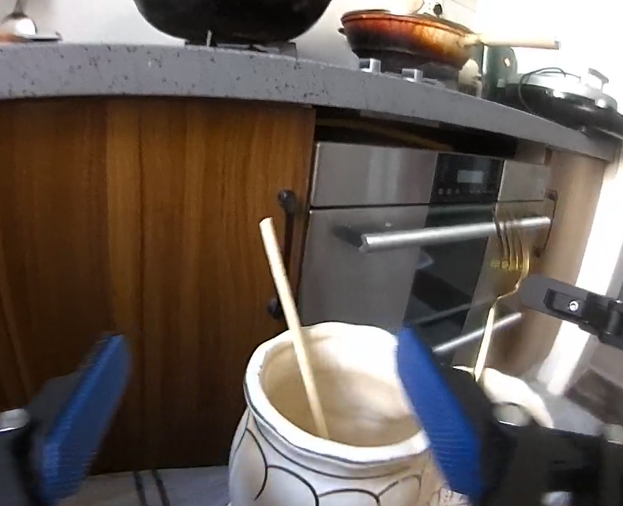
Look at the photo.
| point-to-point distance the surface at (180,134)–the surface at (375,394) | 0.29 m. |
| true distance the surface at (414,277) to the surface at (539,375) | 0.97 m. |
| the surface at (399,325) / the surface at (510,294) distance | 0.35 m. |
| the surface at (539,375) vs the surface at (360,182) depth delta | 0.74 m. |
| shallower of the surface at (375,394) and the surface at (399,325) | The surface at (375,394). |
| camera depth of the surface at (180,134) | 0.35 m. |
